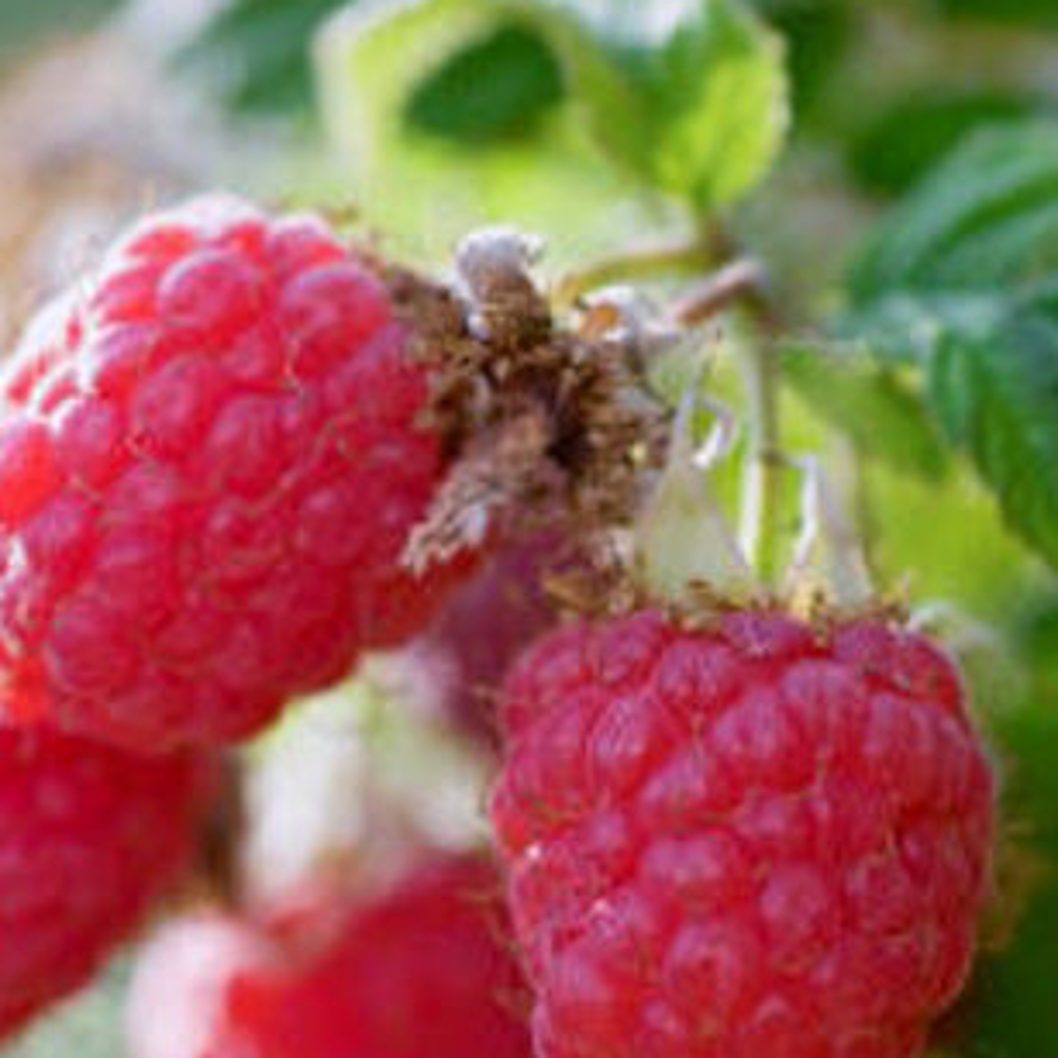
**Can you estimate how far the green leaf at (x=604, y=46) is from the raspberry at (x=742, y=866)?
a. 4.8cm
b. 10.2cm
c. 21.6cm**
a.

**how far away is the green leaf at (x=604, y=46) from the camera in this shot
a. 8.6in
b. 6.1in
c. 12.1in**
a.

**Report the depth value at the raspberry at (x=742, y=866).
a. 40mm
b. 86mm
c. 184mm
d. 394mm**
c.

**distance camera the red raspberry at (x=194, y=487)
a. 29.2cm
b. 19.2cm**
b.

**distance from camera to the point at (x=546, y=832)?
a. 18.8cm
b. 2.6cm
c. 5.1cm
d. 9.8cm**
a.

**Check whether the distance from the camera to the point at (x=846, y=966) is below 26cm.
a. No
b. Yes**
b.

